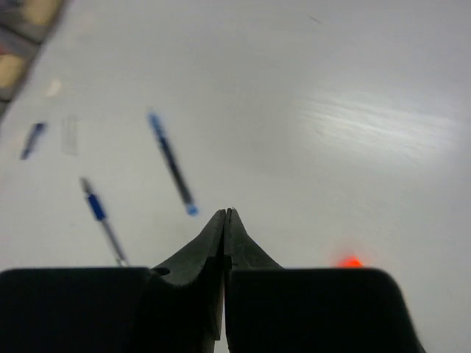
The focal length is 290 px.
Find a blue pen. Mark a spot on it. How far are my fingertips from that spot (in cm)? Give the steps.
Where the fingertips would meet: at (226, 216), depth ≈ 14.9 cm
Blue pen: at (192, 209), depth ≈ 29.6 cm
Ahead = object depth - fingertip depth = 29.6 - 14.9 = 14.7 cm
Right of the fingertips ≈ -4.0 cm
Down from the fingertips ≈ 1.3 cm
Straight-line distance = sqrt(ahead^2 + right^2 + down^2) = sqrt(14.7^2 + (-4.0)^2 + 1.3^2) = 15.3 cm
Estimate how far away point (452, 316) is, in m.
0.244
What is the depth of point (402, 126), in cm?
24.9
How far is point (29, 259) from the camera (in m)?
0.347
